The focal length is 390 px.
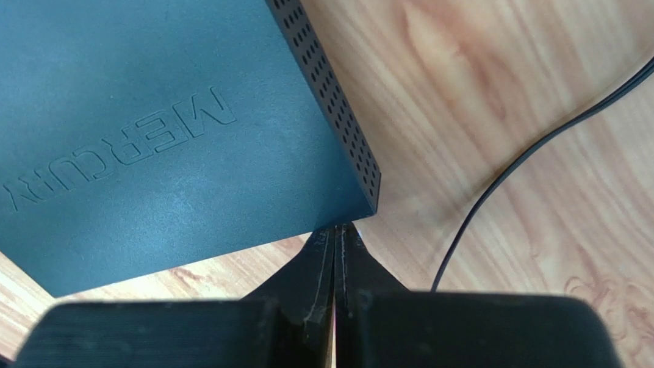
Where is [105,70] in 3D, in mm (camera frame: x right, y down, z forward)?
(-61, -31, 109)

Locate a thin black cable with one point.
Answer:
[529, 151]

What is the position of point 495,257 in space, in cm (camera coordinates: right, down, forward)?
(6.7, 2.9, 15.5)

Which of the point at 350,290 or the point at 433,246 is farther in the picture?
the point at 433,246

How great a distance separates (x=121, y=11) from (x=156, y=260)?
0.295ft

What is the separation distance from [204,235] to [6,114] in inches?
2.80

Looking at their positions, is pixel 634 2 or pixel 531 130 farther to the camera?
pixel 531 130

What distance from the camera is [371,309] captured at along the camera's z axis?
3.4 cm

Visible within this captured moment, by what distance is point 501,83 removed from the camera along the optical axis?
0.116 metres

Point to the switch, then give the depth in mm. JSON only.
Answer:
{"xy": [132, 138], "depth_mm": 120}

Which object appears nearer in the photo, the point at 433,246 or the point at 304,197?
the point at 304,197

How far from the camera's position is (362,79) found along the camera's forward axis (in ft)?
0.404

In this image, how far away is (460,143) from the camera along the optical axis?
0.425 ft

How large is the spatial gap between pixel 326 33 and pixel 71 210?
0.110 metres

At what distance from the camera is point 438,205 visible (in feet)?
0.478

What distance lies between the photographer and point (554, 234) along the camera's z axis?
5.66 inches

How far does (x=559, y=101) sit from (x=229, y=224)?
111mm

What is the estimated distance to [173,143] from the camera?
11.9 centimetres

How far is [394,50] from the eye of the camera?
11.6 cm
